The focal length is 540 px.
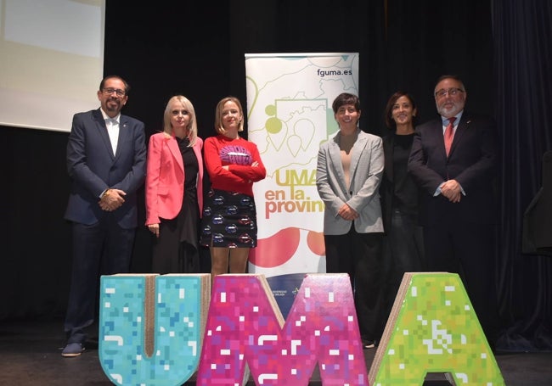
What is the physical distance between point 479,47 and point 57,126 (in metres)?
3.18

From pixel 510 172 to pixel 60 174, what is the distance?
11.4 feet

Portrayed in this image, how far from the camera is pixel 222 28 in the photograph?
446 centimetres

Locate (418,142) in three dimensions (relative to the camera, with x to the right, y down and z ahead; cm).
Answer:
(86, -31, 323)

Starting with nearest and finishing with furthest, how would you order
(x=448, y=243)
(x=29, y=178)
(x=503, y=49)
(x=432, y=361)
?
(x=432, y=361)
(x=448, y=243)
(x=503, y=49)
(x=29, y=178)

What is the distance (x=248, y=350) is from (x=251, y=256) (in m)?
1.86

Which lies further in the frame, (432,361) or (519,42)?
(519,42)

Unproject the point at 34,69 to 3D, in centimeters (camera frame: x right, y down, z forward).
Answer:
(-178, -91, 395)

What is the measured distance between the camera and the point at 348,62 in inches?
150

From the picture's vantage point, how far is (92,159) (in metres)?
3.21

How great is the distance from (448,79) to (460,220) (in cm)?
86

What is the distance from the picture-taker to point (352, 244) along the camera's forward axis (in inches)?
130

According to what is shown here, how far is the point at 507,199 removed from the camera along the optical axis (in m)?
3.62

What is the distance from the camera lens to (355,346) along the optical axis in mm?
1908

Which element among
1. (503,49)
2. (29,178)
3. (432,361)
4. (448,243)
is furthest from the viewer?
(29,178)

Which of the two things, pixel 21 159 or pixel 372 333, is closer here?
pixel 372 333

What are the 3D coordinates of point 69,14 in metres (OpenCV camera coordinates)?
(-1.57, -1.35, 4.06)

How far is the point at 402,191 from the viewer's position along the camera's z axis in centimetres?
331

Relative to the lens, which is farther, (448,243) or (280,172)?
(280,172)

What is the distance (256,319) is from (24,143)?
3.15 m

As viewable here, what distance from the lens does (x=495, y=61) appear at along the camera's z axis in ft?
12.1

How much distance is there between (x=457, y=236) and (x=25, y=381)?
2.35 m

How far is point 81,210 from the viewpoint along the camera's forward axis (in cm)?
316
